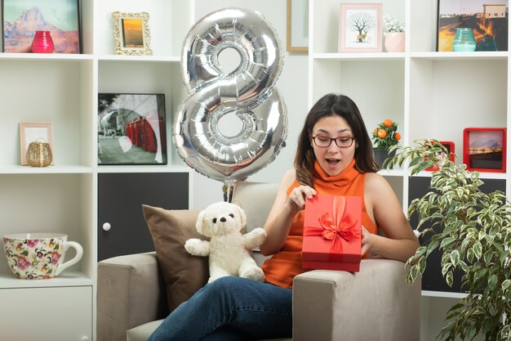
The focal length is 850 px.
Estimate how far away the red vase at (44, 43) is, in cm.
338.1
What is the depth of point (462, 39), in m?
3.19
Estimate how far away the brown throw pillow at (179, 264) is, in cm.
261.6
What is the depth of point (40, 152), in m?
3.41
